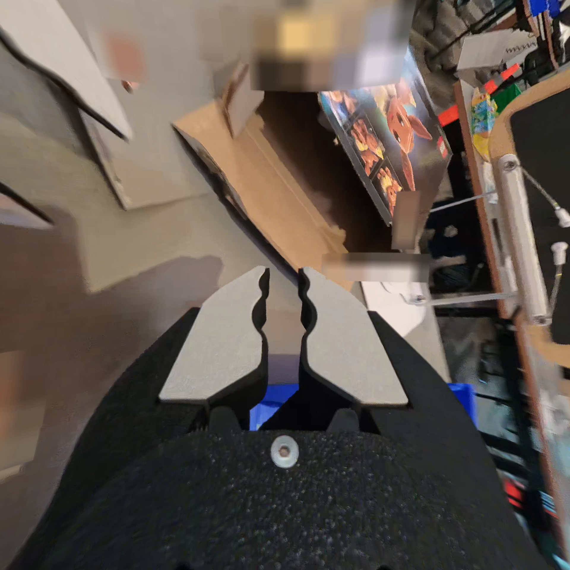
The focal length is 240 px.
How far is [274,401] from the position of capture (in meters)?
0.199

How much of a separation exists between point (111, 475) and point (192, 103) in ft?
0.916

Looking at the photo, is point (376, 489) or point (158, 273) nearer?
point (376, 489)

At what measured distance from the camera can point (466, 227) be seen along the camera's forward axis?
143.7 centimetres

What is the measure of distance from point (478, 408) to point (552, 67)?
17.347ft

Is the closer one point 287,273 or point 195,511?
point 195,511

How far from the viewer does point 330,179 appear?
328 millimetres

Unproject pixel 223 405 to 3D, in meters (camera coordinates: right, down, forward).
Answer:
(-0.017, 0.033, 0.065)

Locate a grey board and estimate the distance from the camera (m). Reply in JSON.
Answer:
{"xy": [101, 101], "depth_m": 0.112}

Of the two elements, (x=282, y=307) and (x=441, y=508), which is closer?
(x=441, y=508)

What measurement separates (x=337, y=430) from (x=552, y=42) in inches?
243.35

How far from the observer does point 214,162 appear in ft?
0.657

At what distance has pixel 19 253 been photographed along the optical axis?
0.152m

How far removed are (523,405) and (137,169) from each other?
2036mm

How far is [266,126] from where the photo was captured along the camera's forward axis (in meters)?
0.272

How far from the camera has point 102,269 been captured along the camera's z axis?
17.6 cm

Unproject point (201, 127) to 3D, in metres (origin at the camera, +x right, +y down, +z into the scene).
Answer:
(-0.078, -0.148, 0.225)

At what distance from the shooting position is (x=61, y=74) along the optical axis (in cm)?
9.8
